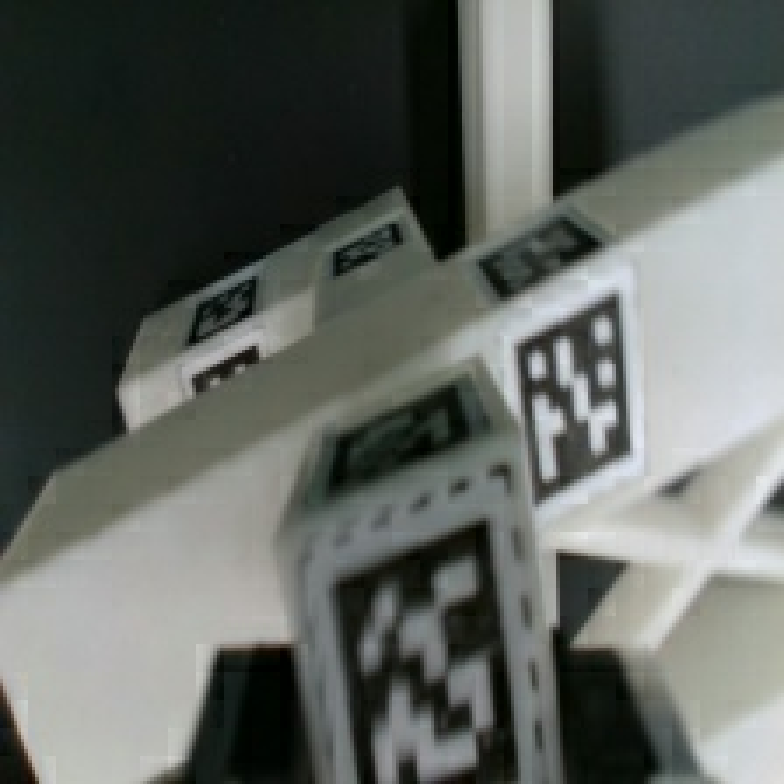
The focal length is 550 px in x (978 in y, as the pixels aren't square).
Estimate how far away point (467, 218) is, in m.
0.178
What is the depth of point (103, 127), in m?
0.179
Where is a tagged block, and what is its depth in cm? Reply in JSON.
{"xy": [407, 544], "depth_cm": 6.7}
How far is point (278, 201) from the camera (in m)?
0.190
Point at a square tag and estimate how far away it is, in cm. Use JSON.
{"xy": [421, 631], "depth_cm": 6.7}
